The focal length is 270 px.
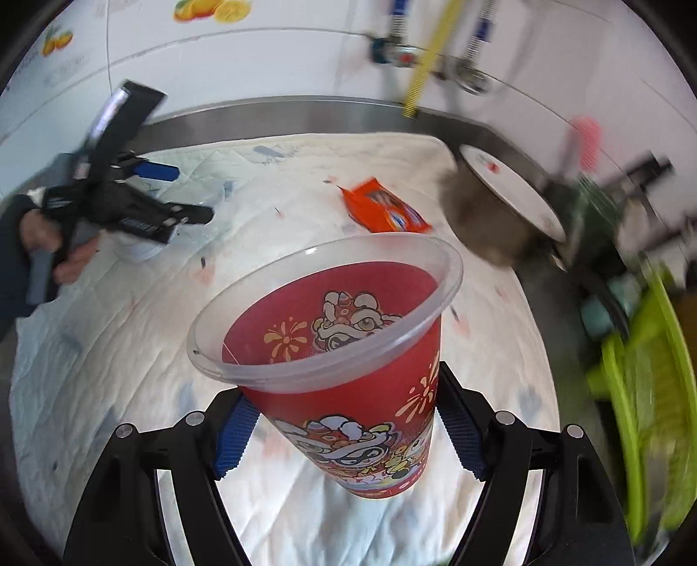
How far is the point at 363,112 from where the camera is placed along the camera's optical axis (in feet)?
1.07

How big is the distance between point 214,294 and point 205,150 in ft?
0.71

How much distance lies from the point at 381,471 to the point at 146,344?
22.4cm

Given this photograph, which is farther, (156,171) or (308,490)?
(156,171)

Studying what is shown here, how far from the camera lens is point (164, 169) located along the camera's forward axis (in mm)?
226

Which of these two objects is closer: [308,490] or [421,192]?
[308,490]

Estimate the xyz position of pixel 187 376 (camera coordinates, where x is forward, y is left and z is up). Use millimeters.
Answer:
(188, 134, -68)

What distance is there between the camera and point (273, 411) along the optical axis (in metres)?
0.07

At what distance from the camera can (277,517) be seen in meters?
0.14

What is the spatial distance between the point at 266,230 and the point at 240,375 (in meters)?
0.26

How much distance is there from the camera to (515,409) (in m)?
0.21

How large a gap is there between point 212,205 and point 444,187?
14.29 inches

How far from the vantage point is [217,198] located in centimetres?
30.8

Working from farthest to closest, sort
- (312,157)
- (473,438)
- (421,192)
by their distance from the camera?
1. (421,192)
2. (312,157)
3. (473,438)

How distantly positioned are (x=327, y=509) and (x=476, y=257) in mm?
330

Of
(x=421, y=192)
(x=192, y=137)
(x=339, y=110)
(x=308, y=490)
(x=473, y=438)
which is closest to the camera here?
(x=473, y=438)

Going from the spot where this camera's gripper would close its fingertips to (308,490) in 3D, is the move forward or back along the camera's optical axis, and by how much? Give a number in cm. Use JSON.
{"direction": "forward", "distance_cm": 2.8}

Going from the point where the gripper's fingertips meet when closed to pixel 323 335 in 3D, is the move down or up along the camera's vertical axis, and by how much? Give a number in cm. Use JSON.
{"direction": "up", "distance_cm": 2.0}

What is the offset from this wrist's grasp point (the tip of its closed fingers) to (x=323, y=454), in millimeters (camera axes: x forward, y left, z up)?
(-43, 10, -22)

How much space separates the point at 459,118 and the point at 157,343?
55.2 cm

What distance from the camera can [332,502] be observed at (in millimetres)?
154

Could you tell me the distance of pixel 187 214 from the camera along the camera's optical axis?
186 mm

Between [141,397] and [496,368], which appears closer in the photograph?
[141,397]

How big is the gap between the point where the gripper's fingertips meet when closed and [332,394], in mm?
66

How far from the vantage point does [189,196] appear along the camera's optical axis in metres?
0.30

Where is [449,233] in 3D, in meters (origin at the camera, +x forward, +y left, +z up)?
(0.342, -0.140, 0.085)

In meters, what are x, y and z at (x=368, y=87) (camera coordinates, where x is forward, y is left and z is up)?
(0.310, -0.031, 0.312)
